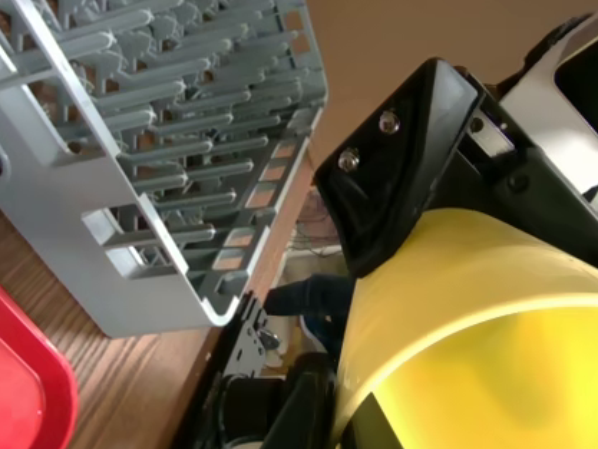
Q: Camera distance of the spot at pixel <489, 396> in m? Reply in plain English.
A: The spot at pixel <489, 396> lies at roughly 0.122 m from the camera.
Q: Please compare the spot at pixel <9, 400> and the spot at pixel <161, 385> and say which is nearer to the camera. Reply in plain English.
A: In the depth comparison of the spot at pixel <9, 400> and the spot at pixel <161, 385>, the closer one is the spot at pixel <9, 400>.
Q: I need to know which of the spot at pixel <416, 105> and the spot at pixel <66, 142> is farther from the camera. Reply in plain English.
A: In this photo, of the spot at pixel <416, 105> and the spot at pixel <66, 142>, the more distant one is the spot at pixel <66, 142>.
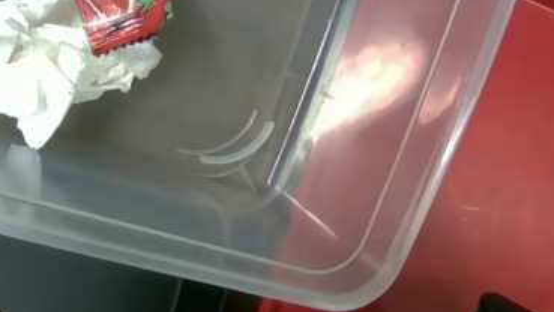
Q: Camera distance of the spot at pixel <26, 206> in m? Reply in plain English.
A: The spot at pixel <26, 206> lies at roughly 0.123 m from the camera.
Q: Please compare the spot at pixel <308, 15> and the spot at pixel <541, 102> and say which is nearer to the camera. Reply in plain English.
A: In the depth comparison of the spot at pixel <308, 15> and the spot at pixel <541, 102>, the closer one is the spot at pixel <308, 15>.
Q: I need to know which of the spot at pixel <92, 44> and the spot at pixel <289, 50> is farther from the camera. Reply in plain English.
A: In this photo, of the spot at pixel <92, 44> and the spot at pixel <289, 50>, the more distant one is the spot at pixel <289, 50>.
